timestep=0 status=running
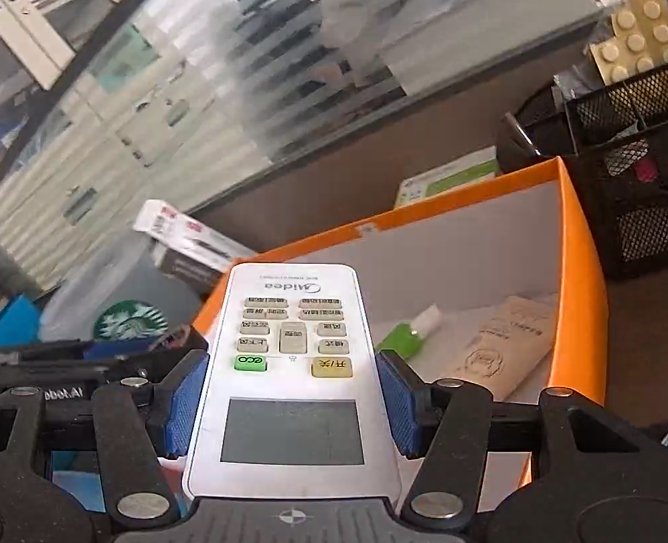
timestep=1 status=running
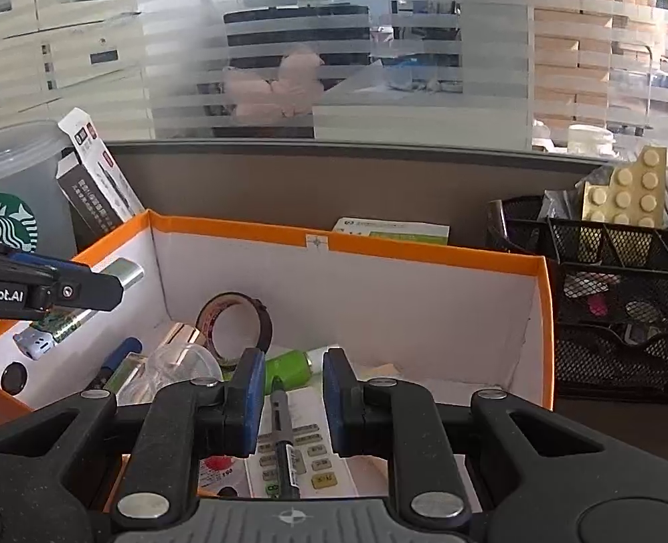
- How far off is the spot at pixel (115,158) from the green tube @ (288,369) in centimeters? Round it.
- 29 cm
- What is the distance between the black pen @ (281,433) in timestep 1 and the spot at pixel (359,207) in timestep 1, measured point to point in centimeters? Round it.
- 21 cm
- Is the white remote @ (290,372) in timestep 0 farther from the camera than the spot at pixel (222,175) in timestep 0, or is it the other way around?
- the spot at pixel (222,175) in timestep 0
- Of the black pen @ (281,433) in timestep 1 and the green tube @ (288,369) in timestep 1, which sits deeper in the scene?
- the green tube
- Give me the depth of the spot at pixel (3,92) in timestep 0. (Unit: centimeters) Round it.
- 93 cm
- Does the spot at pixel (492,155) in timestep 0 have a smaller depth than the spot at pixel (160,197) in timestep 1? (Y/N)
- Y
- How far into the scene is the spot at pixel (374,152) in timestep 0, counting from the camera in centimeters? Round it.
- 43 cm
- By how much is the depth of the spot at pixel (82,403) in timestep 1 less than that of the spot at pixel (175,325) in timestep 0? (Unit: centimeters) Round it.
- 38 cm
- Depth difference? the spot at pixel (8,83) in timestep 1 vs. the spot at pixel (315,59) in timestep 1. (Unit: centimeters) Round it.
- 9 cm
